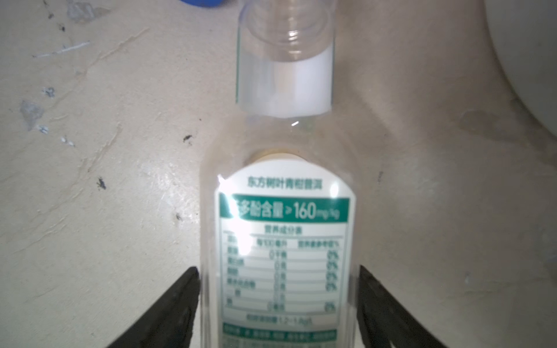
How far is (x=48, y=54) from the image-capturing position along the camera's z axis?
0.123 m

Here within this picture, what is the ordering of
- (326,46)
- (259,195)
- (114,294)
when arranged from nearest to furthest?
(259,195)
(326,46)
(114,294)

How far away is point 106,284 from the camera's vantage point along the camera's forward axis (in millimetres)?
133

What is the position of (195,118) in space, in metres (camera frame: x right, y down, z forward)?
(-0.049, -0.031, 0.120)

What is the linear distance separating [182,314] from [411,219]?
0.418 ft

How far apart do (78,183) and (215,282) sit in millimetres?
129

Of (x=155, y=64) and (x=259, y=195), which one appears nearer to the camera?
(x=259, y=195)

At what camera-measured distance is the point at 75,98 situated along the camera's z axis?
12.4 cm

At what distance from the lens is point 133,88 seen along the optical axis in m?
0.121

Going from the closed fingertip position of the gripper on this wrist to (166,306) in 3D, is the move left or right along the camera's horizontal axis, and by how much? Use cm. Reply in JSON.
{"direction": "left", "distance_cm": 3.9}

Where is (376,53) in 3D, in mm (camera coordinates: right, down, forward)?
(57, -63, 110)

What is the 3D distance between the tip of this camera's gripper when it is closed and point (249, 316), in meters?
0.030

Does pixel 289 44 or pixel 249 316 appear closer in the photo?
pixel 249 316

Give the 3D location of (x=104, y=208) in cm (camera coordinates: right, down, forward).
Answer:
(-11.3, 2.3, 12.9)

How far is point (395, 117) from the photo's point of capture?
0.112 m

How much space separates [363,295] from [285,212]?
55mm

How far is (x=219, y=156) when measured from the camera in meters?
0.121

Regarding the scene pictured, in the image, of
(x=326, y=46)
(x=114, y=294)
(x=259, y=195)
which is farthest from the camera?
(x=114, y=294)

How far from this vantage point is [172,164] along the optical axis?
0.123 metres

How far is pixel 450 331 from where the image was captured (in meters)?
0.120

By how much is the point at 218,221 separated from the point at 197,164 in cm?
6.8

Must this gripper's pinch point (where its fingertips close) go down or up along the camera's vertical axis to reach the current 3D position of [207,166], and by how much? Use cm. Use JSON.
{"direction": "up", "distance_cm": 5.3}

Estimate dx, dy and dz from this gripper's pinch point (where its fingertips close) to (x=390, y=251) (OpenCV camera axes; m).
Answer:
(0.071, -0.006, 0.024)

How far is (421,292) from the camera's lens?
0.119 meters

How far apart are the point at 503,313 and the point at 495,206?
62 millimetres
